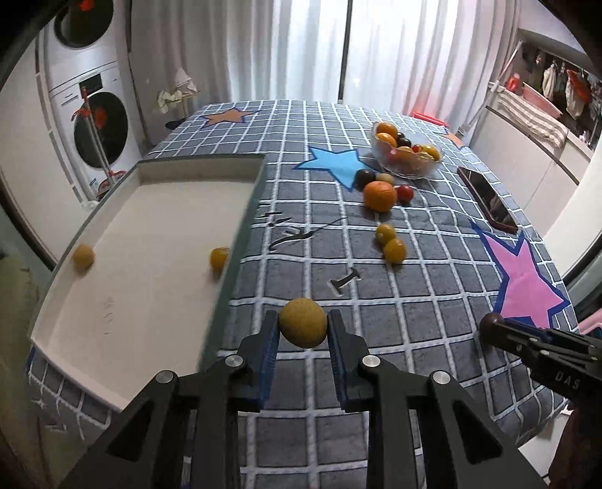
Is the small yellow fruit @ column 301, row 321's width under 5 cm? Answer yes or no.
Answer:
Yes.
depth of the red tomato @ column 404, row 190
Answer:
26.6 cm.
i need the depth for the blue star @ column 341, row 165
Answer:
32.0 cm.
